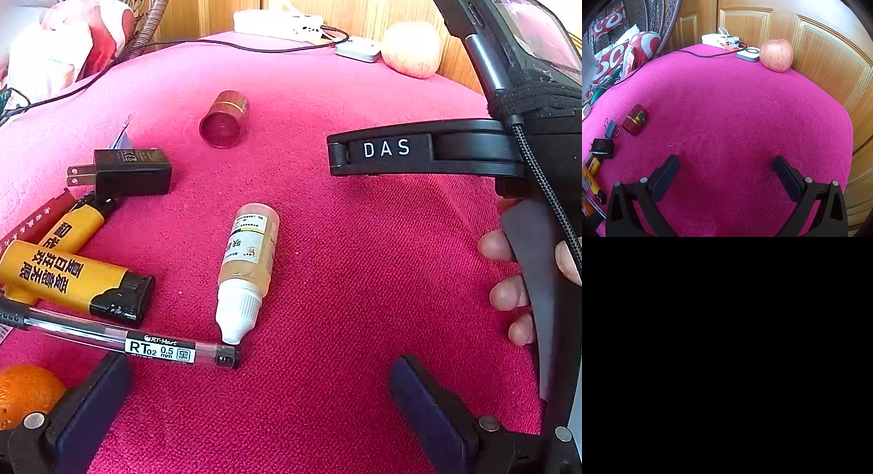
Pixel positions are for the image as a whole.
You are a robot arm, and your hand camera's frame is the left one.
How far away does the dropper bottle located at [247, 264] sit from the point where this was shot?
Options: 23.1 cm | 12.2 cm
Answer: 12.2 cm
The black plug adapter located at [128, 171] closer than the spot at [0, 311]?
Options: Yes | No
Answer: No
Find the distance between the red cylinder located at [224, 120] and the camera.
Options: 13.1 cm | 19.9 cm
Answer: 19.9 cm
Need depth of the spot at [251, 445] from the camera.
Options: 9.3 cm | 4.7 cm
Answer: 9.3 cm
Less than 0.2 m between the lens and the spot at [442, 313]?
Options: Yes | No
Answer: Yes
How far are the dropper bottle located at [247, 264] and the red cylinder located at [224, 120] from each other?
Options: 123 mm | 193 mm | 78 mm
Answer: 123 mm
